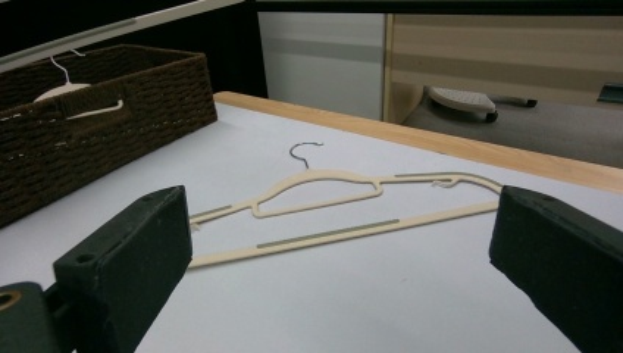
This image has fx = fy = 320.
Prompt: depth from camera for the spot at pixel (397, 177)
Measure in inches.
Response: 15.7in

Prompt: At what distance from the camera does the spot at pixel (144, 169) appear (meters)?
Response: 0.464m

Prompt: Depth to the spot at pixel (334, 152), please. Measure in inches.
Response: 18.3in

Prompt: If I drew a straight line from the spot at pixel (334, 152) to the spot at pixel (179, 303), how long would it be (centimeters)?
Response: 28.0cm

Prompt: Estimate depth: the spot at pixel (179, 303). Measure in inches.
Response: 10.8in

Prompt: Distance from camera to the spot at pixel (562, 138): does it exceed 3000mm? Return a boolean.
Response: false

